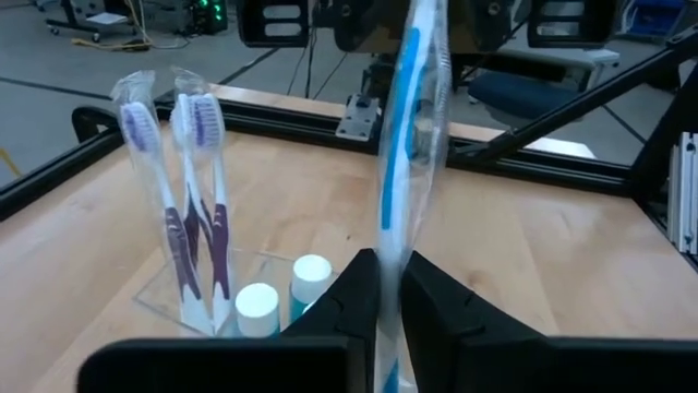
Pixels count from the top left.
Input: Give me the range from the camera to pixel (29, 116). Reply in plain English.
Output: The depth is 220.0 centimeters.
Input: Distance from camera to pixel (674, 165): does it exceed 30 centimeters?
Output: Yes
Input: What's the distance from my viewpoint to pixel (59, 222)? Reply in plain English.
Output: 34.6 centimeters from the camera.
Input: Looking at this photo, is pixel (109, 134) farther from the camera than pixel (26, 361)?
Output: Yes
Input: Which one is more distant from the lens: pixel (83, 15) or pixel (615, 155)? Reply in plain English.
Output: That's pixel (83, 15).
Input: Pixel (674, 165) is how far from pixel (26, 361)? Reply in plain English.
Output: I'd say 67.6 centimeters.
